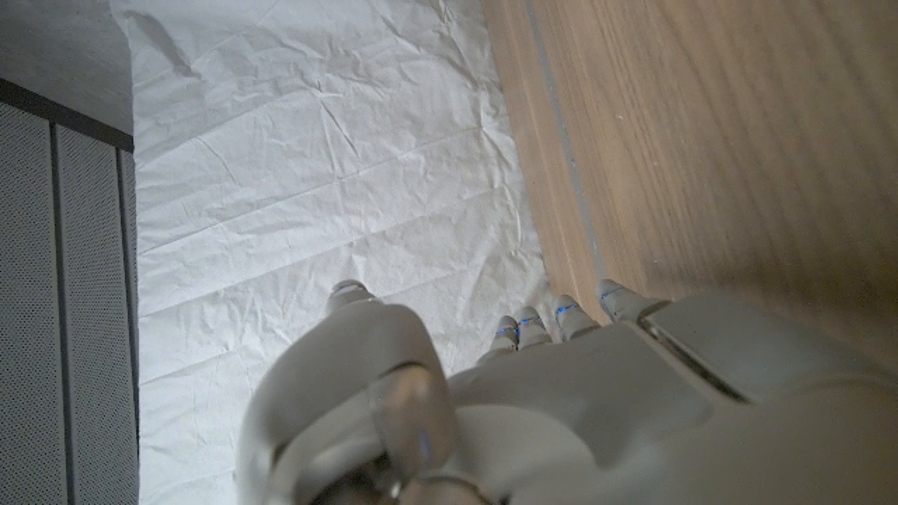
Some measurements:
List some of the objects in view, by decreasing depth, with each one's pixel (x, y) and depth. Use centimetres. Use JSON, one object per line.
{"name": "gray perforated panel", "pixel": [96, 305], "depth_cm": 112.8}
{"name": "white crumpled sheet", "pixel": [286, 152], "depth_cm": 63.5}

